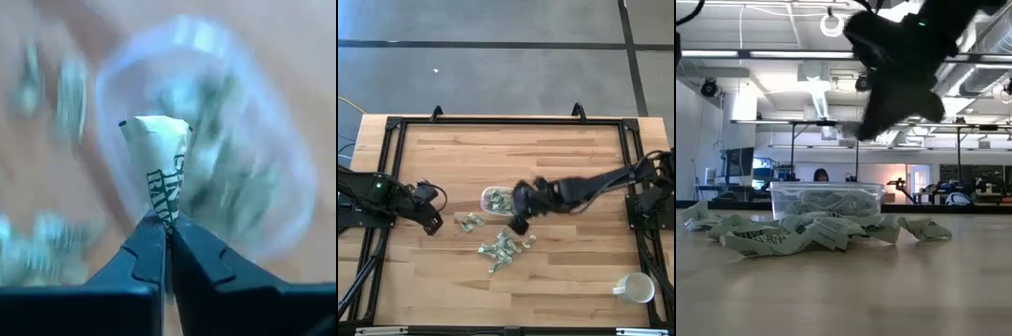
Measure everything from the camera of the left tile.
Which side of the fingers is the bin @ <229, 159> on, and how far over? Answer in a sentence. It comes to 0.051m right.
